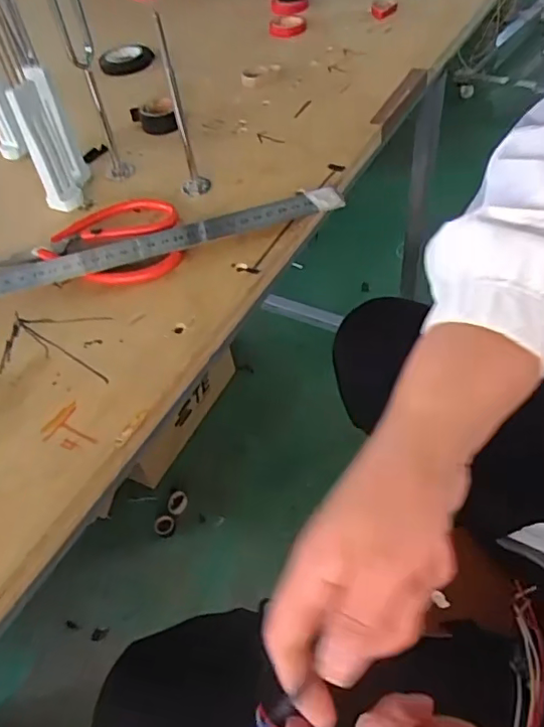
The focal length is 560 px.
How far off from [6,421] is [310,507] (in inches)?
32.57

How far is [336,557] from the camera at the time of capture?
243 millimetres

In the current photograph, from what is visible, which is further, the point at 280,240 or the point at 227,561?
the point at 227,561

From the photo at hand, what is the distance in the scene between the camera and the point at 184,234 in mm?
404

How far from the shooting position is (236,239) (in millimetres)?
401

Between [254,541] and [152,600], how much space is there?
206 millimetres

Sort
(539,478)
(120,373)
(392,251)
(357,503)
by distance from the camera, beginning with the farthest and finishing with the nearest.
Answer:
(392,251) > (539,478) > (120,373) > (357,503)

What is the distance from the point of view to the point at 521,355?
0.875 ft

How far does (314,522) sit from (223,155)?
35.4cm

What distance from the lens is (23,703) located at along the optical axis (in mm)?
859

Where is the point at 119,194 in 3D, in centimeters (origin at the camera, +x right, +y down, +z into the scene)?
(-12.8, -14.0, 46.2)

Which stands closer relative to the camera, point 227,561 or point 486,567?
point 486,567

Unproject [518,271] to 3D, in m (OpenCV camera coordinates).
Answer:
(0.117, -0.044, 0.270)

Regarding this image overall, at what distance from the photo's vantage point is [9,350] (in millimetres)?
358

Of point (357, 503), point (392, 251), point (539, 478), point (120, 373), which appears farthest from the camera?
point (392, 251)

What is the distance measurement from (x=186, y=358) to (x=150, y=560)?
777 mm

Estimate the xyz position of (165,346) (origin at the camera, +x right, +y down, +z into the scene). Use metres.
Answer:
(-0.067, -0.011, 0.350)

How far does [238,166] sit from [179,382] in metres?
0.230

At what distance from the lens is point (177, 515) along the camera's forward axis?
1.070 metres

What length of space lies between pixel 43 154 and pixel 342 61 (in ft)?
1.102

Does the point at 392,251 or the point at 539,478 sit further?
the point at 392,251

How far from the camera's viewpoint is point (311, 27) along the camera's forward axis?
64.9cm

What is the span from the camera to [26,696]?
864 millimetres
